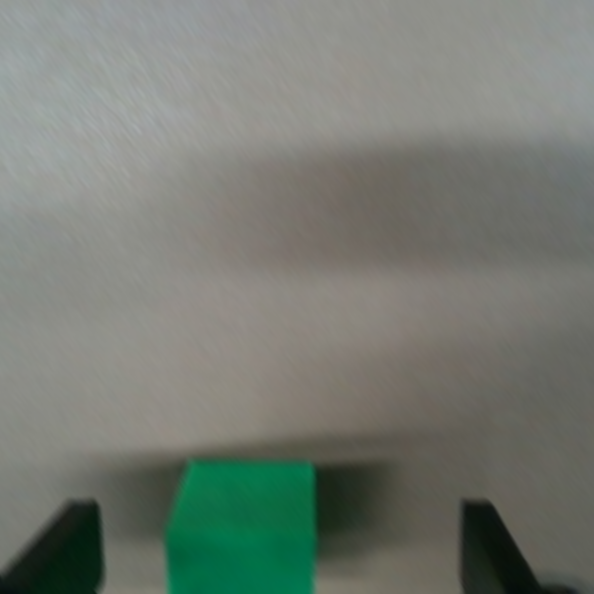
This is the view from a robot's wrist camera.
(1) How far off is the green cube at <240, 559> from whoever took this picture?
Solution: approx. 13.2 cm
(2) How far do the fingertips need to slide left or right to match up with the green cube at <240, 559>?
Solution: left: 0.7 cm
